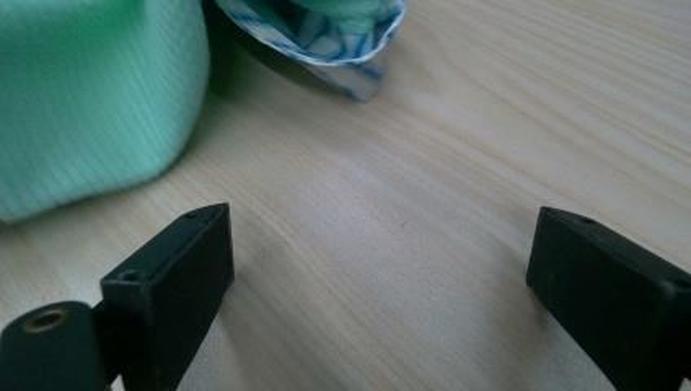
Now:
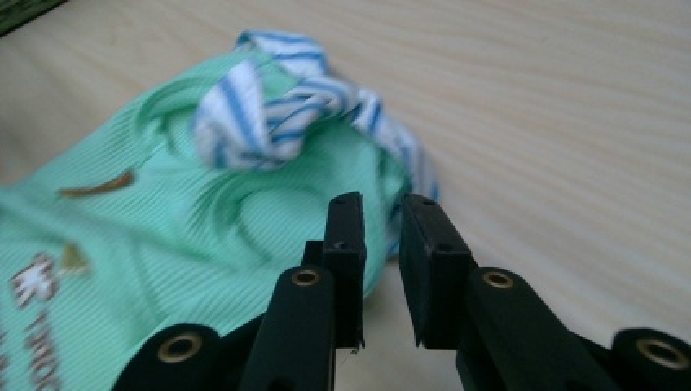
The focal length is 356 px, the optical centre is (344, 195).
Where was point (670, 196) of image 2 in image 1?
out of view
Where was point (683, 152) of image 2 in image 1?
out of view
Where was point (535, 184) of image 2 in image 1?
[605, 71]
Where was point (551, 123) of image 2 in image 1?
[618, 17]
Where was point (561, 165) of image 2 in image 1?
[632, 56]
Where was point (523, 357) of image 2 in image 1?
on the gripper
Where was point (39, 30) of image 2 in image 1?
out of view
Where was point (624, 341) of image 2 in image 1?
on the gripper
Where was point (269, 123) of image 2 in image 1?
out of view
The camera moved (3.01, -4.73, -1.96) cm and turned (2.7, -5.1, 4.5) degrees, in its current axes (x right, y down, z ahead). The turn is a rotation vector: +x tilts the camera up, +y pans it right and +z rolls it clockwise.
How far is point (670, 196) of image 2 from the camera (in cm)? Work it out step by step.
In image 1: out of view, so can't triangulate
Depth ≈ 14.3 cm
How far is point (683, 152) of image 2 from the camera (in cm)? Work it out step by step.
In image 1: out of view, so can't triangulate
Depth ≈ 15.2 cm
